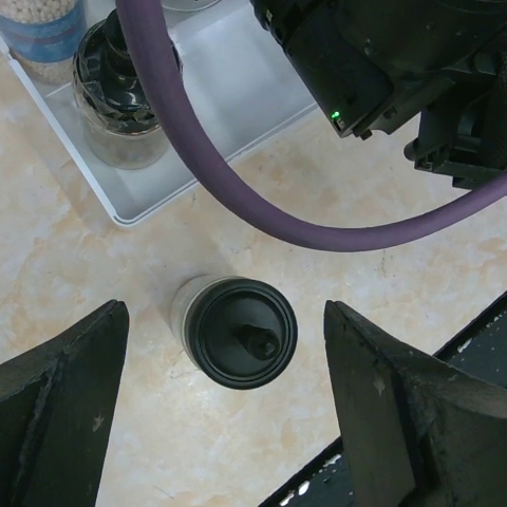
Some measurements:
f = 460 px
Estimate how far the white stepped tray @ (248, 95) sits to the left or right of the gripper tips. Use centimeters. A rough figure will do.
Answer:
2 cm to the right.
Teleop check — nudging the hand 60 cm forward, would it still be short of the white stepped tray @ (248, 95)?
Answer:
No.
